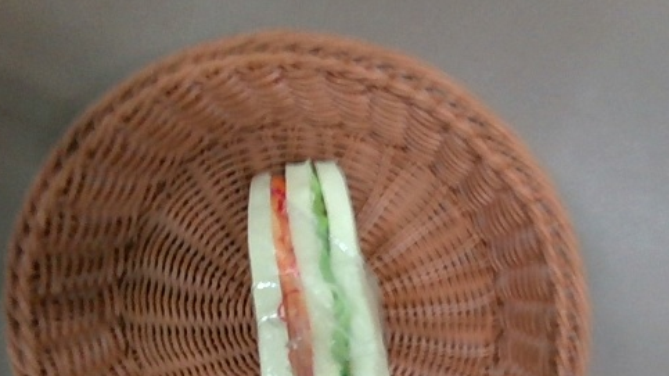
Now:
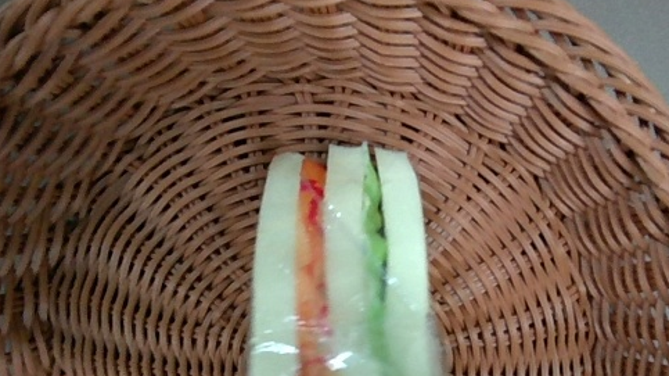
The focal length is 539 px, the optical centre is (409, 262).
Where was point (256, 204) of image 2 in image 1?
[246, 210]
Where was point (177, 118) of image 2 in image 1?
[188, 165]
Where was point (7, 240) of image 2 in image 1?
[91, 262]
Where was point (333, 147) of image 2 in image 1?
[288, 166]
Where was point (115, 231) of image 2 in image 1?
[158, 246]
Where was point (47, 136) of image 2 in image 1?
[109, 190]
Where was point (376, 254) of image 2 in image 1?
[321, 225]
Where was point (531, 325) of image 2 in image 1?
[444, 267]
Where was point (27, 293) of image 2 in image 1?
[105, 297]
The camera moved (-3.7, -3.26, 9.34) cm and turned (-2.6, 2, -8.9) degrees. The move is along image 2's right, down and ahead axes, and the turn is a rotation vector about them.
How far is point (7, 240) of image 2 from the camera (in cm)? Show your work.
In image 1: (91, 262)
Lens distortion: small
With the camera's turn undone = (91, 262) rotated by (2.6, -2, 8.9) degrees = (70, 185)
Shift in x = 70 - 7 = 63 px
Pixels from centre = 70 - 409 = -339 px
Depth = (focal length * move right - pixels from centre * move ahead) / shift = (539 * (-3.7) - (-339) * 9.34) / 63 = (-1994.3 - (-3166.26)) / 63 = 1171.96 / 63 = 18.6 cm
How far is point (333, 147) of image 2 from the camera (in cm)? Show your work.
In image 1: (288, 166)
Lens distortion: small
With the camera's turn undone = (288, 166) rotated by (2.6, -2, 8.9) degrees = (285, 120)
Shift in x = 285 - 333 = -48 px
Pixels from centre = 285 - 409 = -124 px
Depth = (focal length * move right - pixels from centre * move ahead) / shift = (539 * (-3.7) - (-124) * 9.34) / (-48) = (-1994.3 - (-1158.16)) / (-48) = -836.14 / (-48) = 17.4 cm
